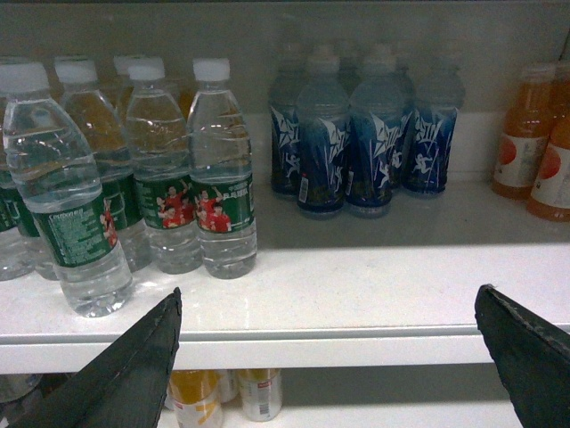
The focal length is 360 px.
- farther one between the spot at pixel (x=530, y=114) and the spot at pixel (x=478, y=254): spot at pixel (x=530, y=114)
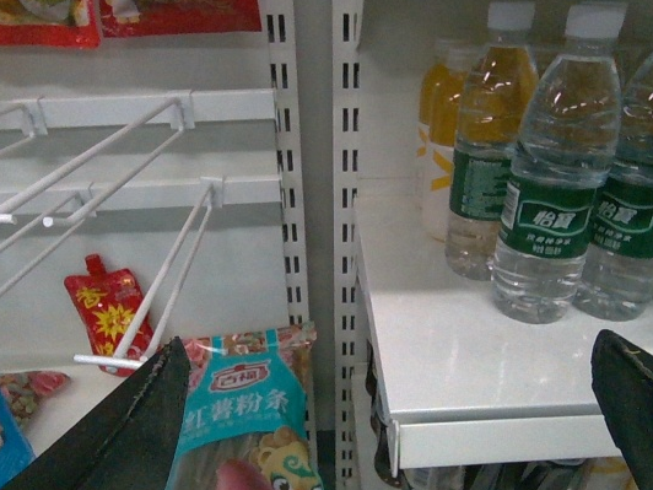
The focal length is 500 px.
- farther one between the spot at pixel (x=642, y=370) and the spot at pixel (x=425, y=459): spot at pixel (x=425, y=459)
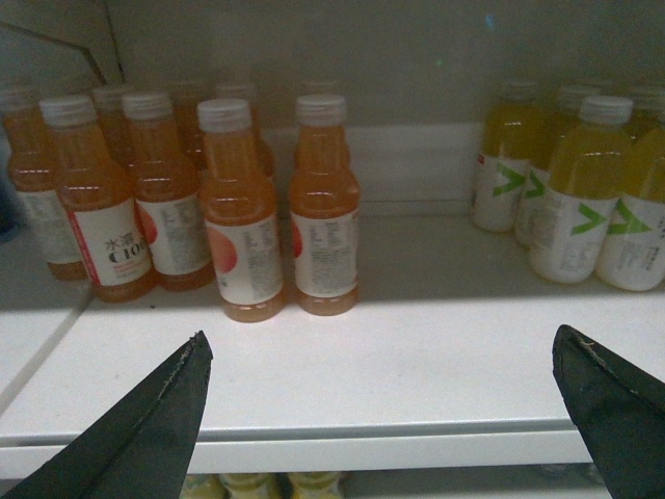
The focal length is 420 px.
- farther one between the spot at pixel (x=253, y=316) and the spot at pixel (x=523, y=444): spot at pixel (x=253, y=316)
